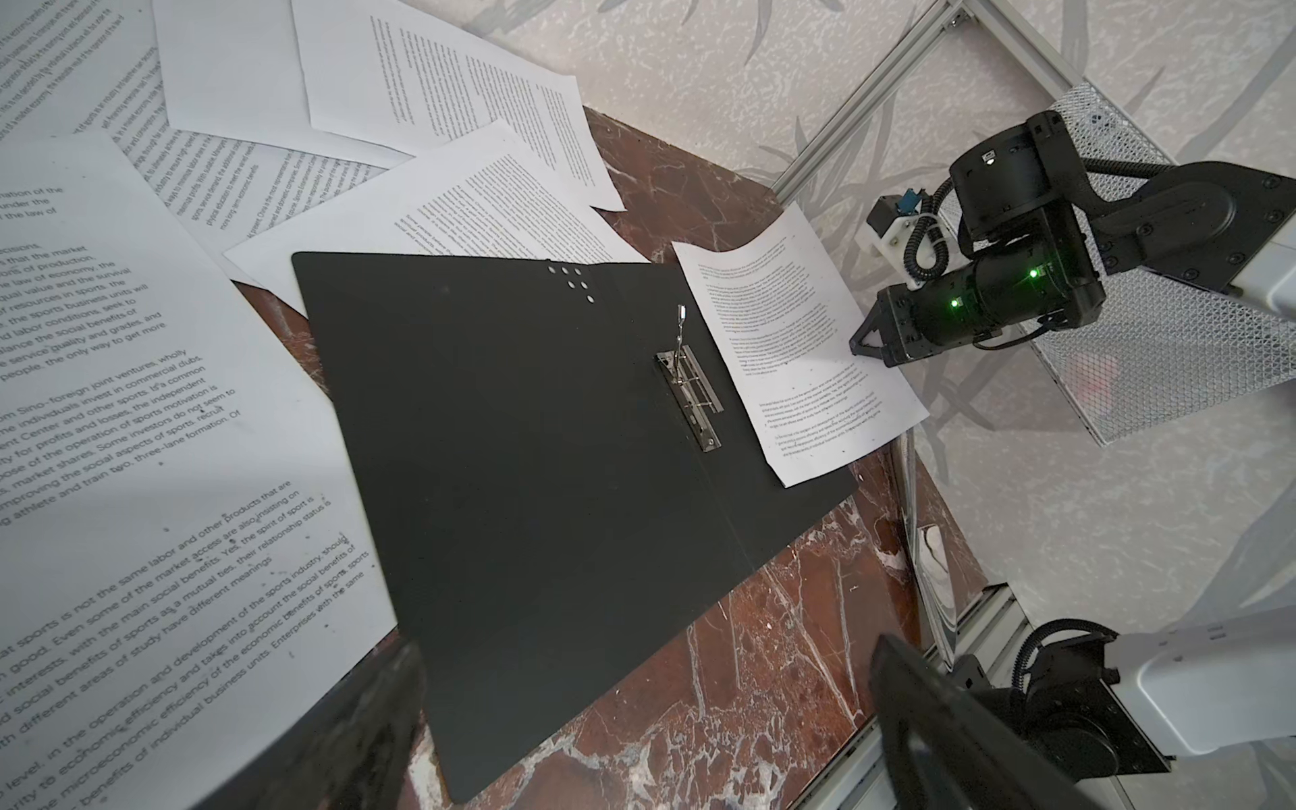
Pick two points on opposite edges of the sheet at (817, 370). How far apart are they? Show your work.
True span: about 28.1 cm
Opposite edges: (758, 237), (856, 458)
Span in pixels = sqrt((856 - 758)^2 + (458 - 237)^2) = 242 px
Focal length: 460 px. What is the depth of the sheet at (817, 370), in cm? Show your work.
Depth = focal length * true span / span in pixels = 460 * 28.1 / 242 = 53.4 cm
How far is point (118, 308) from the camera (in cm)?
22.4
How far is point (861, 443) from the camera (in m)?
0.481
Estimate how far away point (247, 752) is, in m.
0.183
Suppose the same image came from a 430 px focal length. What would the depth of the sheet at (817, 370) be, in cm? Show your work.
Depth = focal length * true span / span in pixels = 430 * 28.1 / 242 = 49.9 cm
